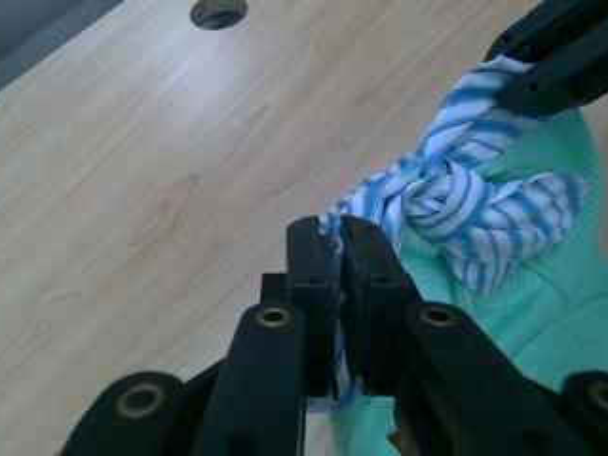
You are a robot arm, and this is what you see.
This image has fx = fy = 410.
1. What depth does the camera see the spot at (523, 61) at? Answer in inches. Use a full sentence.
Relative to the camera, the spot at (523, 61) sits at a depth of 5.2 in.
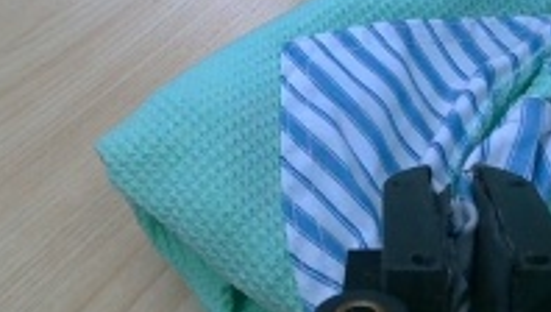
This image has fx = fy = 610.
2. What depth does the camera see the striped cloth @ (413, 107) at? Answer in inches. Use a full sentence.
Relative to the camera, the striped cloth @ (413, 107) sits at a depth of 6.0 in.
